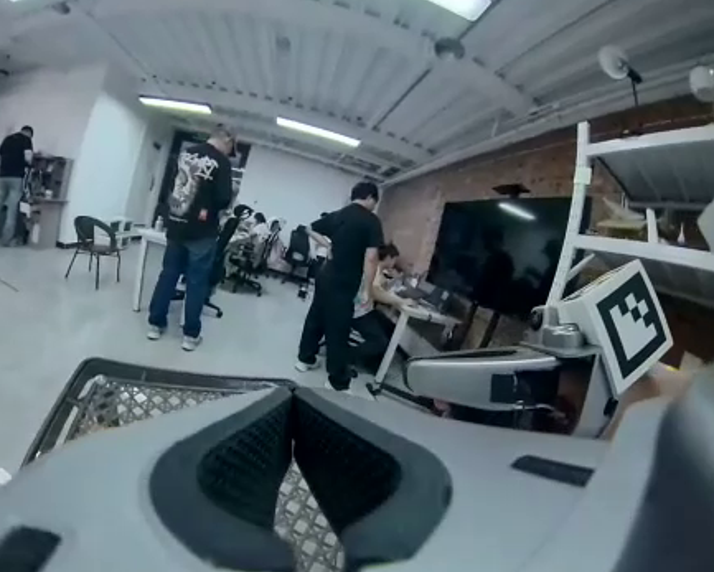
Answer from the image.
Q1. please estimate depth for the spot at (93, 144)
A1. 1.82 meters

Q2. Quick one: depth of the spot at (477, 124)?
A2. 2.57 meters

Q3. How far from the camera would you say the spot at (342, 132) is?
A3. 3.05 meters

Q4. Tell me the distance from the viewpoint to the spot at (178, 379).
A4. 0.52 meters

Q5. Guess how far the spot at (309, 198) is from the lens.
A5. 4.69 meters

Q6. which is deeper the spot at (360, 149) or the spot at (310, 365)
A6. The spot at (360, 149)

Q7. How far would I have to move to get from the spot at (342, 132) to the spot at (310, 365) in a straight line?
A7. 2.94 meters

